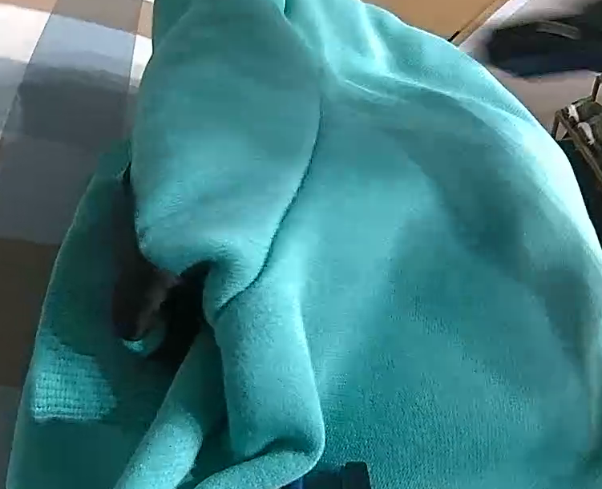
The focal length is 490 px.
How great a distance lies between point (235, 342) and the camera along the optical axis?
0.101 metres

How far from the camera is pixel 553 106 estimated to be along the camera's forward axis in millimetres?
1445

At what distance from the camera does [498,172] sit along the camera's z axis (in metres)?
0.135

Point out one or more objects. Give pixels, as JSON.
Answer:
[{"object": "teal sweatshirt", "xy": [397, 258]}]

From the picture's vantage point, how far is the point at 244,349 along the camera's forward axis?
0.100 metres

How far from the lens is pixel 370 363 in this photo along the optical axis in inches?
4.51
